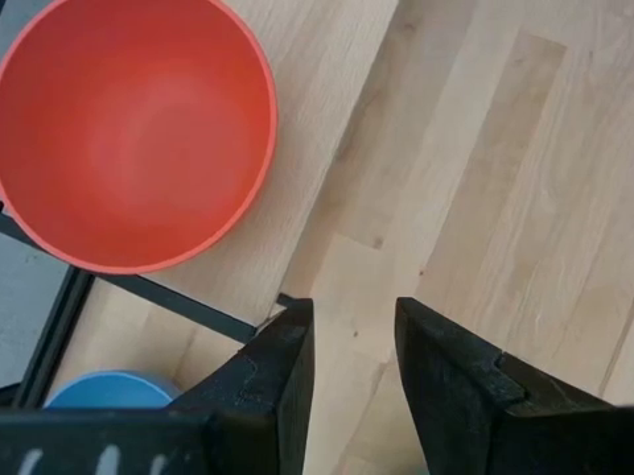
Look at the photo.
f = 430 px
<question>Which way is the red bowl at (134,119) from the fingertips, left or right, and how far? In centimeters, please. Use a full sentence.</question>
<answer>The horizontal offset in the image from the tool tip to the red bowl at (134,119) is 12.7 cm left.</answer>
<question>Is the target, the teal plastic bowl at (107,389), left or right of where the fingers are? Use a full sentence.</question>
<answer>To bring the tool in line with the teal plastic bowl at (107,389), nudge it left.</answer>
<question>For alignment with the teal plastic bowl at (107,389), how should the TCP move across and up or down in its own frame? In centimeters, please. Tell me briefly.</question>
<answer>Shift 19.0 cm left and 18.4 cm down.</answer>
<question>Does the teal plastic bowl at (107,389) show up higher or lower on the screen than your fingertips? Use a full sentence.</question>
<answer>In the photo, the teal plastic bowl at (107,389) appears lower than the fingertips.</answer>
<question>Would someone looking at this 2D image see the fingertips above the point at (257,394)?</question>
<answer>Yes.</answer>
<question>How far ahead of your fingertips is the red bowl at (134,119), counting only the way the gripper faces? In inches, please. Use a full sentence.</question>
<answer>Looking down the gripper's axis, the fingertips are behind the red bowl at (134,119) by 7.0 in.</answer>
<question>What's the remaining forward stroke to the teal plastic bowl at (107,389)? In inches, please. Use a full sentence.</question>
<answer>Along the gripper's pointing direction, the teal plastic bowl at (107,389) lies ahead of the fingertips by 7.7 in.</answer>
